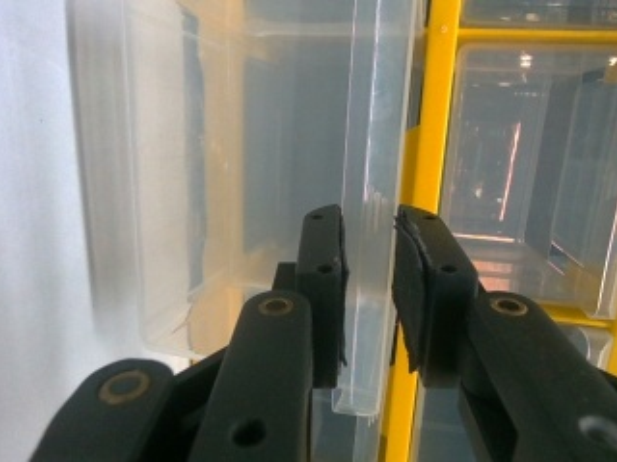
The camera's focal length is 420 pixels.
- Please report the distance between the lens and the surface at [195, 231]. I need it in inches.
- About 8.4 in from the camera.
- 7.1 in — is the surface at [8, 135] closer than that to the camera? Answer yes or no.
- Yes.
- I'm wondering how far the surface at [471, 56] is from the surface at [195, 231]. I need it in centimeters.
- That's roughly 15.1 cm.
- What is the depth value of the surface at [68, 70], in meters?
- Around 0.135 m.
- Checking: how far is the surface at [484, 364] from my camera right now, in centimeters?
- Depth: 6.1 cm.
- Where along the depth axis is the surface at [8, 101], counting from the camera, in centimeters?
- Close to 11.7 cm.
